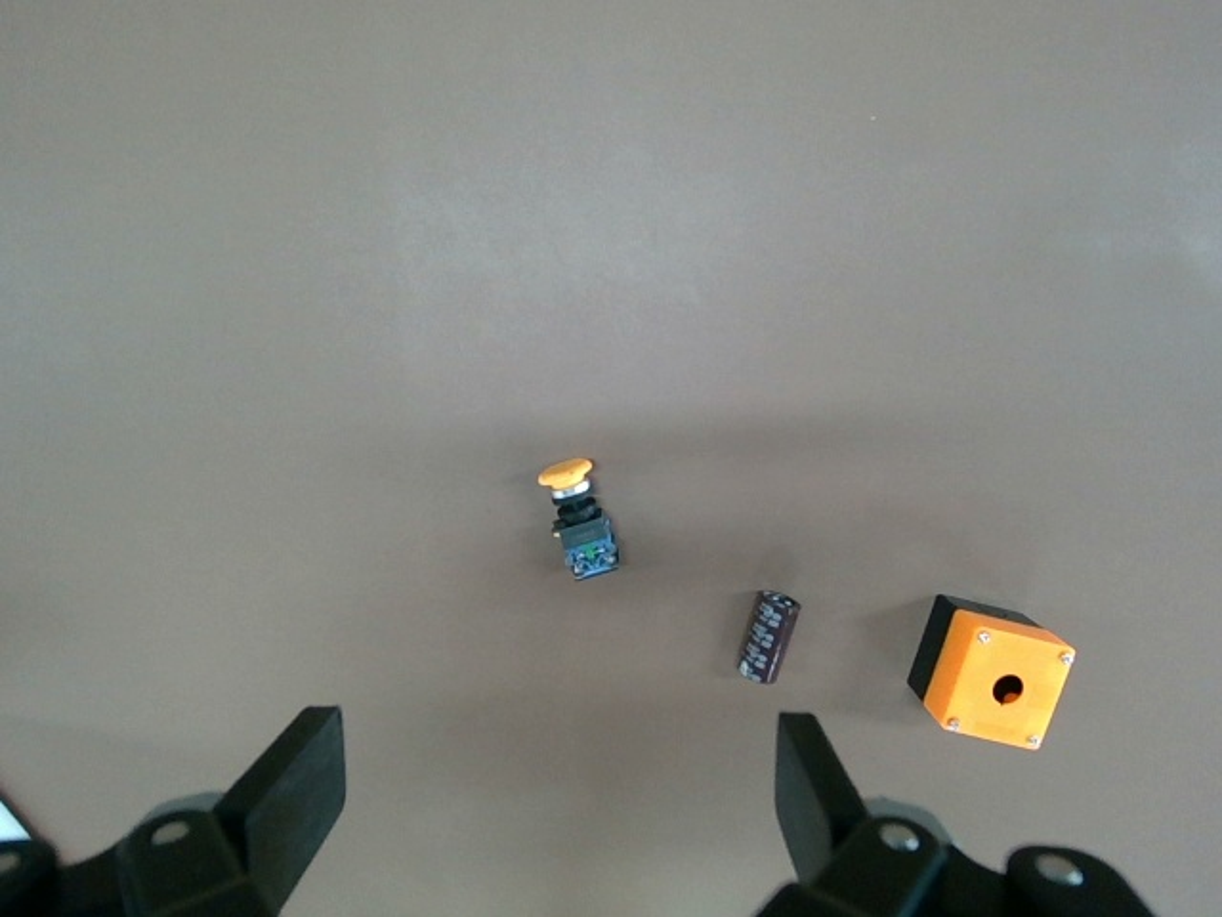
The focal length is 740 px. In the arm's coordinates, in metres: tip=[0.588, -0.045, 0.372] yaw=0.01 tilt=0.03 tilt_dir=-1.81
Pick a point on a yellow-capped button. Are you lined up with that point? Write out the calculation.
Yellow-capped button: pixel (569, 472)
Spot straight below the gripper: (599, 468)
Gap right in the picture ≈ -0.020 m
Gap up in the picture ≈ 0.002 m
Picture right, in the arm's axes = (cos(yaw), sin(yaw)) = (cos(0.01), sin(0.01)) = (1.000, 0.010)
Picture up, in the arm's axes = (-sin(yaw), cos(yaw)) = (-0.010, 1.000)
Move = gap right * picture right + gap up * picture up = -0.020 * (1.000, 0.010) + 0.002 * (-0.010, 1.000) = (-0.020, 0.002) m
Target = tip + move = (0.588, -0.045) + (-0.020, 0.002) = (0.568, -0.043) m
Distance to move = sqrt((-0.020)^2 + 0.002^2) = 0.02010 m
Lined up (within 0.02 m)? 0.02010 >= 0.02, so no
